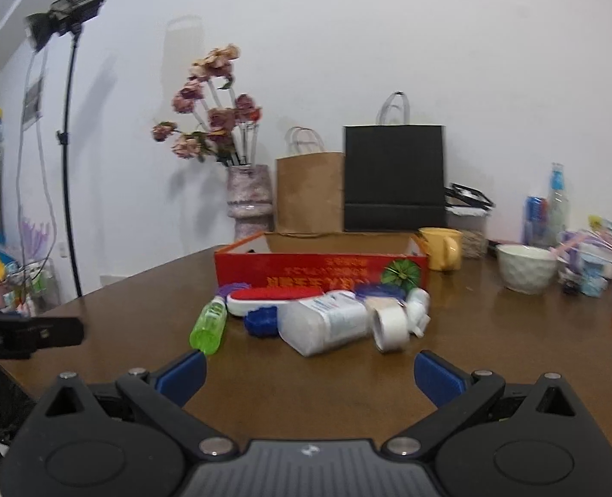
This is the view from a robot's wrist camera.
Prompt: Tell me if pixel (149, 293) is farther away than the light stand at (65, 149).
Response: No.

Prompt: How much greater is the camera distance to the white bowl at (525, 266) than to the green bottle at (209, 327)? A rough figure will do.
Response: 107 millimeters more distance.

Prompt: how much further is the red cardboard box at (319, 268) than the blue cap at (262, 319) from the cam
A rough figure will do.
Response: Looks like 112 millimeters.

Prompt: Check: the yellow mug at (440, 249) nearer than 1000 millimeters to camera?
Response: Yes.

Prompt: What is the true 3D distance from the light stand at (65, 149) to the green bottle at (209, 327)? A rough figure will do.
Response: ~957 millimeters

